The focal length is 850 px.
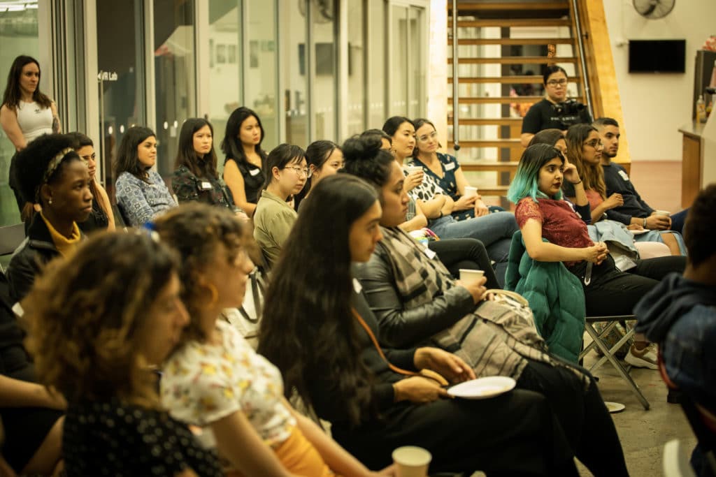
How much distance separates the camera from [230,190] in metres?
5.95

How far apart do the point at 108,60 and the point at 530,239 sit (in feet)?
13.2

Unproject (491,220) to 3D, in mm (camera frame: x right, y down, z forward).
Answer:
(825, -113, 5273)

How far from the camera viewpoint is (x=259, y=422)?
196 centimetres

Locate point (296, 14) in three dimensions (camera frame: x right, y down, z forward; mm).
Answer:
(-744, -2730, 10352)

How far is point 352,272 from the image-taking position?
2.40 m

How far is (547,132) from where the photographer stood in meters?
5.35

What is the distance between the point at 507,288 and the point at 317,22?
728 centimetres

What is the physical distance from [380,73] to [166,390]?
35.6 ft

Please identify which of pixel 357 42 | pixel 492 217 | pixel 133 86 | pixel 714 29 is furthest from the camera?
pixel 714 29

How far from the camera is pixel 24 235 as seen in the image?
3.84 m

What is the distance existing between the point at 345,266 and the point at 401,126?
3826 millimetres

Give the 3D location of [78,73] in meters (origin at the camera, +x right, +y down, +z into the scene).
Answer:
(-2.06, -1.22, 6.29)

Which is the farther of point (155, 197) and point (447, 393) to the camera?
point (155, 197)

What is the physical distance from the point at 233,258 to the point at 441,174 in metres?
4.21

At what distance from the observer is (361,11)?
11734 millimetres

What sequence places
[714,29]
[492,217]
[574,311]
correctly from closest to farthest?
[574,311] → [492,217] → [714,29]

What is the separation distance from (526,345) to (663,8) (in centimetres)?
1615

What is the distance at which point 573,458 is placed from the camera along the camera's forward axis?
8.02 ft

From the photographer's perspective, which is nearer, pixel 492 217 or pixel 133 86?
pixel 492 217

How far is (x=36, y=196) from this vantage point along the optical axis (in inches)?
120

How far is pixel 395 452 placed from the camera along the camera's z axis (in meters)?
2.05

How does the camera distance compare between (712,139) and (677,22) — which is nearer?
(712,139)
